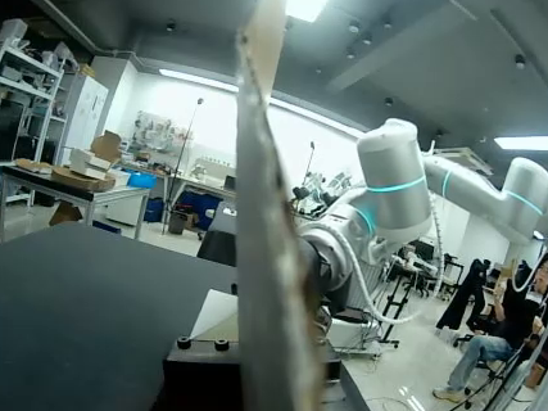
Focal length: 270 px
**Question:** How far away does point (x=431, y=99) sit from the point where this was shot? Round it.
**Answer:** 3.8 m.

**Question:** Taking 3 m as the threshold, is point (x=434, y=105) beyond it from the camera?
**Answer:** Yes.

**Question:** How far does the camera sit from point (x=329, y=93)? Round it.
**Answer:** 4.5 m.

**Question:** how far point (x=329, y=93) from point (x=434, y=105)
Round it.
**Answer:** 2.0 m.

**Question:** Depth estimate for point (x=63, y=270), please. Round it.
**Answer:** 0.4 m.

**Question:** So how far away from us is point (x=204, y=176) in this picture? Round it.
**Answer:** 4.5 m.

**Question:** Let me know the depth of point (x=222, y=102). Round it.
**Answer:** 4.6 m.

